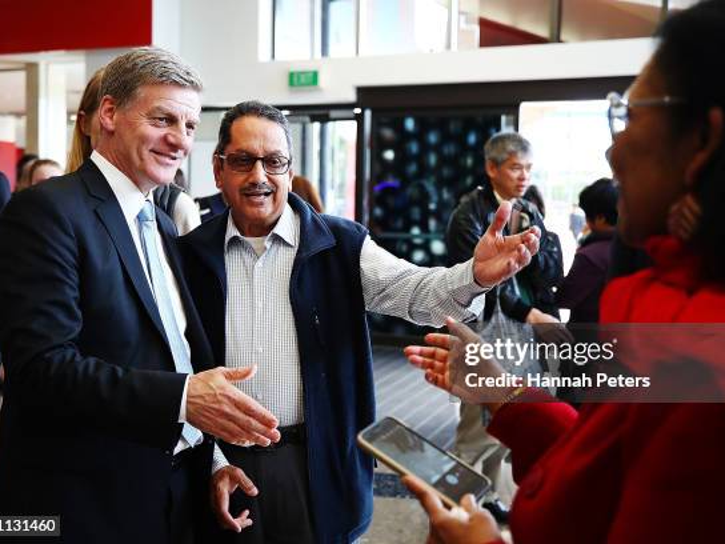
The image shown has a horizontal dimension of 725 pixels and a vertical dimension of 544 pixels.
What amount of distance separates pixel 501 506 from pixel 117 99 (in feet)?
8.79

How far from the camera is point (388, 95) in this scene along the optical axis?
792 centimetres

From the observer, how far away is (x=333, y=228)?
74.7 inches

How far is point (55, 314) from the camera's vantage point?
53.3 inches

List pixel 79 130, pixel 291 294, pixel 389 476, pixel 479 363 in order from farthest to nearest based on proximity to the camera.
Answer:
1. pixel 389 476
2. pixel 79 130
3. pixel 291 294
4. pixel 479 363

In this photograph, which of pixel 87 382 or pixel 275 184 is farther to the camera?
pixel 275 184

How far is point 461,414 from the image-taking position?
3.98 metres

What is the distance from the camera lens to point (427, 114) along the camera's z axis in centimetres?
783

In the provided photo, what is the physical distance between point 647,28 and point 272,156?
249 inches

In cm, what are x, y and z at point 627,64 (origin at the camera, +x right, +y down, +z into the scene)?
(259, -203, 689)

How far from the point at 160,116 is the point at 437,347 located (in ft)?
2.76

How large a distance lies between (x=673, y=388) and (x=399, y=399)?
5.06 m

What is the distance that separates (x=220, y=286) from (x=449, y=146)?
6.42 meters

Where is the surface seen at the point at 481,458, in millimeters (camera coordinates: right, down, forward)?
(631, 984, 3731)

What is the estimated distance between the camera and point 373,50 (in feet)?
27.0

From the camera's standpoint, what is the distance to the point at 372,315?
8320 mm

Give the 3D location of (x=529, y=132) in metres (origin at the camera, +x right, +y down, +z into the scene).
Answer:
(1.81, -1.50, 7.61)

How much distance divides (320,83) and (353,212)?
1.53 m

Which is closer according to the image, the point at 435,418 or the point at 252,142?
the point at 252,142

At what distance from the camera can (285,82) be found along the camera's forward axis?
827 centimetres

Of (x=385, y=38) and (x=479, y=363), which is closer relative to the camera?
(x=479, y=363)

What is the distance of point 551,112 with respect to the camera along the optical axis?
7.48m

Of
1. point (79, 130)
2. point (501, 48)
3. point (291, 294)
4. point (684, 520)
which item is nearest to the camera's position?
point (684, 520)
